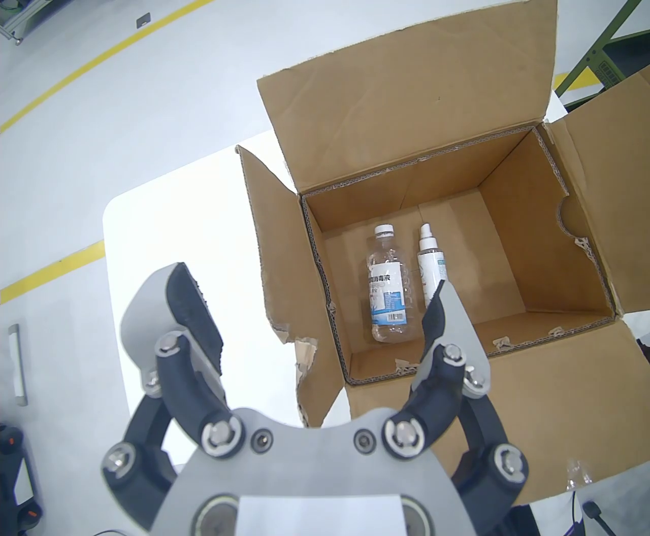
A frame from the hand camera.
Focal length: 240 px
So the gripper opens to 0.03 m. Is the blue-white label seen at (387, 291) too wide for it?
yes
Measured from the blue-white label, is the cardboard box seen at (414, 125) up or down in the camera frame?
up
